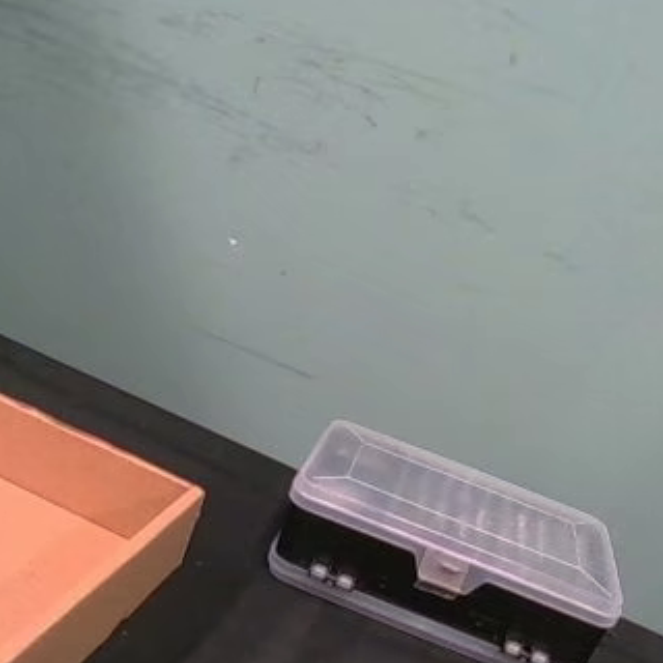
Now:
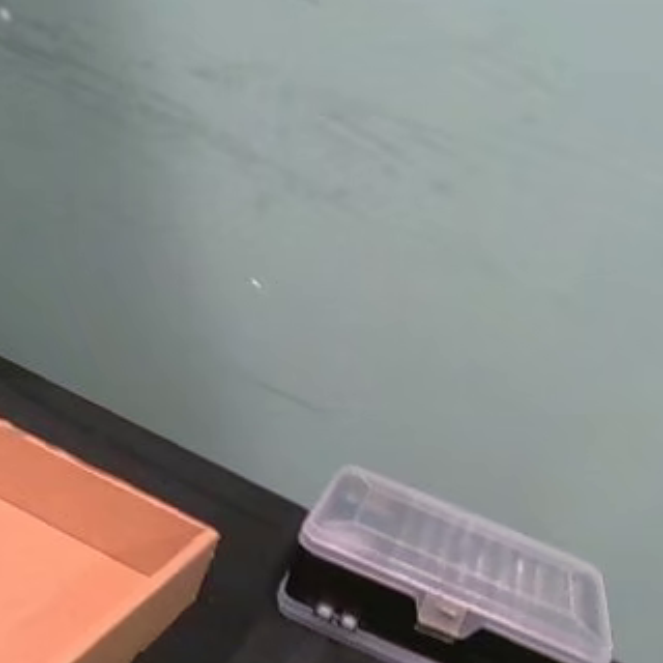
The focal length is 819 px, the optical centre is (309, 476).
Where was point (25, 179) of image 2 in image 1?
out of view
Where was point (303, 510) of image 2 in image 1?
[290, 469]
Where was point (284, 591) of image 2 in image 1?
[275, 551]
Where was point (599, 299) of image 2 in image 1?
[590, 248]
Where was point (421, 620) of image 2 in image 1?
[421, 577]
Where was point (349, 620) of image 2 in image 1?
[344, 580]
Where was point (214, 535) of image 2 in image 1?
[199, 493]
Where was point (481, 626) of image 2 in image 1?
[485, 582]
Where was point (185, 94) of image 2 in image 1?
[154, 43]
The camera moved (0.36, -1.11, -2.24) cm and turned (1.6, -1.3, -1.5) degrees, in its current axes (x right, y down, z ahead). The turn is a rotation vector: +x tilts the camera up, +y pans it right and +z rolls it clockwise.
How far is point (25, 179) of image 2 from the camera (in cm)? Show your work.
Match in image 1: out of view, so can't triangulate
Depth: about 80.5 cm
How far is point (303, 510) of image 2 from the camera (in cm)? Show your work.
Match in image 1: (290, 469)
Lens distortion: small
Without the rotation = (290, 469) rotated by (-1.6, 1.3, 1.5) degrees = (308, 492)
Parallax in y = 492 - 510 = -18 px
Pixels from centre = 492 - 476 = 16 px
Depth = (focal length * move down - pixels from centre * move ahead) / parallax = (819 * (-1.11) - 16 * (-2.24)) / (-18) = (-909.09 - (-35.84)) / (-18) = -873.25 / (-18) = 48.5 cm
